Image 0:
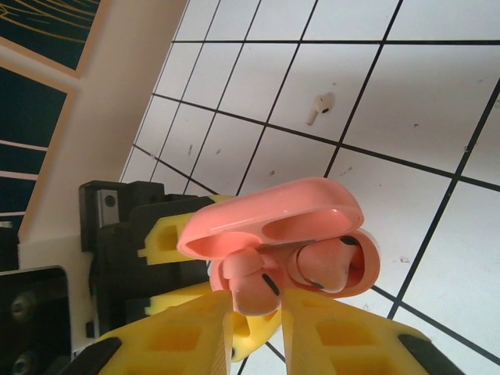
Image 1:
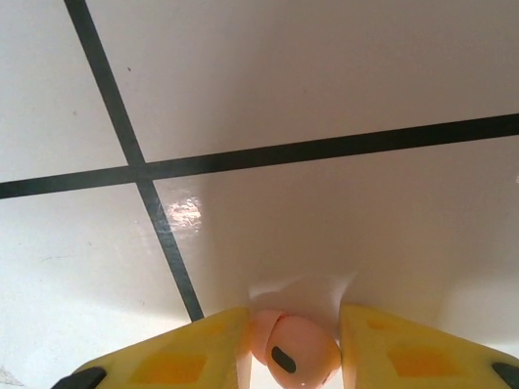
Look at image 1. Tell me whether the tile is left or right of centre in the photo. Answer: left
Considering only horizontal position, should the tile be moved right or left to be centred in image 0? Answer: left
